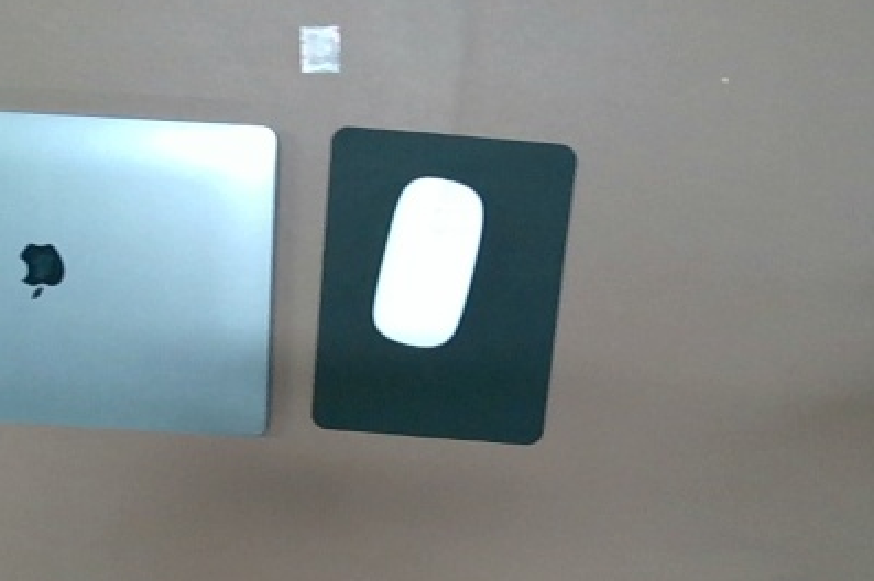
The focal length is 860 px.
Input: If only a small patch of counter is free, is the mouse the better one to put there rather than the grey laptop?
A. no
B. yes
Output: B
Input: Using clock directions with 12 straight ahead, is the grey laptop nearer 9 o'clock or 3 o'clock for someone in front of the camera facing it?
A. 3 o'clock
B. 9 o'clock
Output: A
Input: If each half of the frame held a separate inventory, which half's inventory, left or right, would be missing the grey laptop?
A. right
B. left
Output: A
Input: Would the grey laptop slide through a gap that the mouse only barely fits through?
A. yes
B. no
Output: B
